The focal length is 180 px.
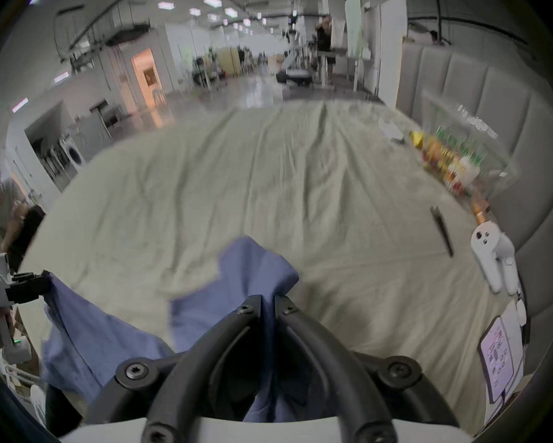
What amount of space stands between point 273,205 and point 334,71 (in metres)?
5.59

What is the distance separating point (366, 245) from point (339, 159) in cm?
22.1

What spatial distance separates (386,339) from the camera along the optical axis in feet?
0.54

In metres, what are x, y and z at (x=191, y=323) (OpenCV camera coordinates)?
(-0.104, 0.127, 0.186)

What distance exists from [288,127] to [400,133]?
36.1 centimetres

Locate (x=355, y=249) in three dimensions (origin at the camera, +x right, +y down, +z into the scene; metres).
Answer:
(0.114, 0.041, 0.244)

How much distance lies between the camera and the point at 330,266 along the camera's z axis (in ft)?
0.77

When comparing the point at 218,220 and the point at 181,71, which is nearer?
the point at 218,220

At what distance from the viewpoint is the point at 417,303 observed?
18.1cm

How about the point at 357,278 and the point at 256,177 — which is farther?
the point at 256,177

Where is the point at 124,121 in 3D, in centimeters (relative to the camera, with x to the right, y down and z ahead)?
(-556.5, -369.2, 437.5)

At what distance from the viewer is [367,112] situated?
58.6cm

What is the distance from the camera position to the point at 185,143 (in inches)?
20.76

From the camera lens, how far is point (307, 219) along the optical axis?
28.4 cm

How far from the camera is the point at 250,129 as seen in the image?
1.723 ft

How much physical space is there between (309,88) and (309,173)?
11.454 ft

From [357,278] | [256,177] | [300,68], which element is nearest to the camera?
[357,278]

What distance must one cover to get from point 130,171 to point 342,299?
69.4 centimetres

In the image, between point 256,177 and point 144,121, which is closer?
point 256,177

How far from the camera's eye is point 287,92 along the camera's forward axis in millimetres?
2418

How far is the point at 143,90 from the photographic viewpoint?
4362mm

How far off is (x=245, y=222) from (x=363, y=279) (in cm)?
19.9

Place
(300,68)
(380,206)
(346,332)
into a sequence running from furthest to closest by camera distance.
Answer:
(300,68) → (380,206) → (346,332)
